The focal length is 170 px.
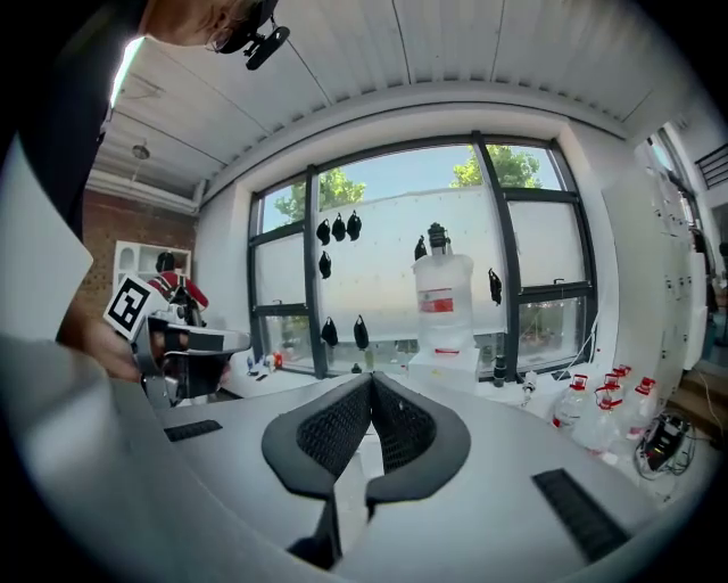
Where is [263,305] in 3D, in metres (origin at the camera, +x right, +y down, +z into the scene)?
(-1.213, 0.173, 1.737)

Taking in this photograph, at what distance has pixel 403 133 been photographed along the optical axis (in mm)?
1240

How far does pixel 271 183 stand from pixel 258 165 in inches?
11.48

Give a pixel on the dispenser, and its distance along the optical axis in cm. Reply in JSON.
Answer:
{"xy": [444, 309], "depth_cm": 69.2}

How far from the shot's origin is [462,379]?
0.609 meters

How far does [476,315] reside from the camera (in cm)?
123.3

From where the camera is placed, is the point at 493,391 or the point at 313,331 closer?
the point at 493,391

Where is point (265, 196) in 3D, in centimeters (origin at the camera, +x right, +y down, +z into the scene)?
(-137.0, -120.8, 185.5)

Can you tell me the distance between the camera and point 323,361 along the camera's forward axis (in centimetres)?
155.4

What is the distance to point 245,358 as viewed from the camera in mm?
1583

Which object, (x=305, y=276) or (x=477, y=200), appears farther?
(x=305, y=276)

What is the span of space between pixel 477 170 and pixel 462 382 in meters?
1.658

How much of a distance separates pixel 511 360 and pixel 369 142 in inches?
88.55

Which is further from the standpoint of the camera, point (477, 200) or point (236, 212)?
point (236, 212)

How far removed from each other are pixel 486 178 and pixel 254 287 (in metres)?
2.604

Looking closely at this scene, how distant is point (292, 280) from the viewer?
1.646m

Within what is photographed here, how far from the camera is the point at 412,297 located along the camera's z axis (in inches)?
54.10

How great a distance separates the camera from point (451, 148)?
4.160ft
